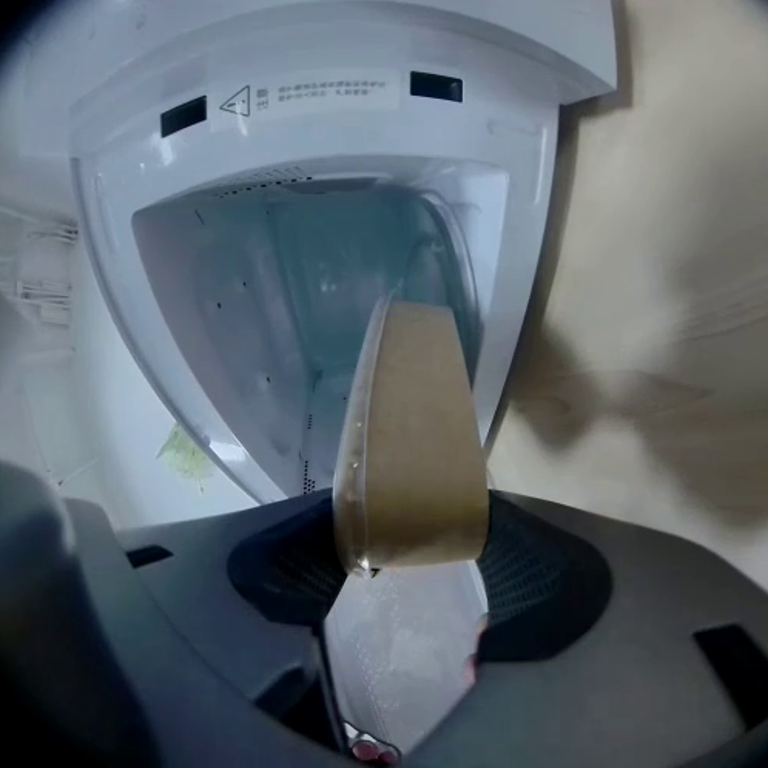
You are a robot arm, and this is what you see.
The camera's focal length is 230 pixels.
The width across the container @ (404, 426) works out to 0.05 meters.
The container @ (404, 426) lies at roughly 0.09 meters from the camera.
